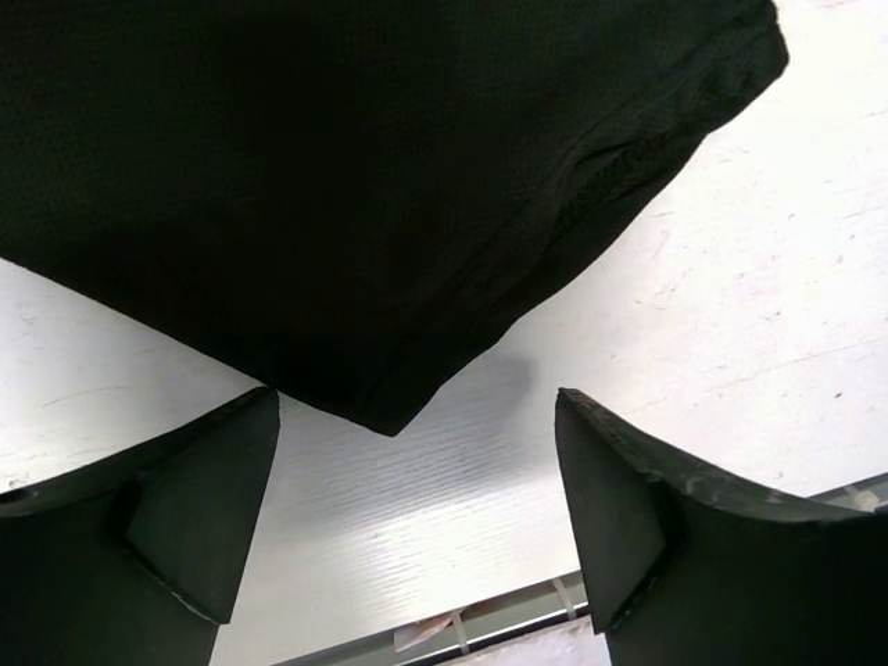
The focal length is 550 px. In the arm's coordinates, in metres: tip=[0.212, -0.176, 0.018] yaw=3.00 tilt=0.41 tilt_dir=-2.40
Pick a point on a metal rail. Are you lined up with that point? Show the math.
Metal rail: at (500, 618)
Spot straight below the gripper: (408, 383)
Offset right in the image ~ 0.040 m
Offset up in the image ~ -0.149 m
Image right, in the arm's axes = (cos(yaw), sin(yaw)) = (cos(3.00), sin(3.00)) = (-0.990, 0.141)
Image up, in the arm's axes = (-sin(yaw), cos(yaw)) = (-0.141, -0.990)
Move = offset right * image right + offset up * image up = 0.040 * (-0.990, 0.141) + (-0.149) * (-0.141, -0.990) = (-0.019, 0.153) m
Goal = tip + move = (0.212, -0.176) + (-0.019, 0.153) = (0.193, -0.023) m
Length of the move = sqrt((-0.019)**2 + 0.153**2) = 0.154 m
Lined up (within 0.02 m)? 0.154 >= 0.02, so no
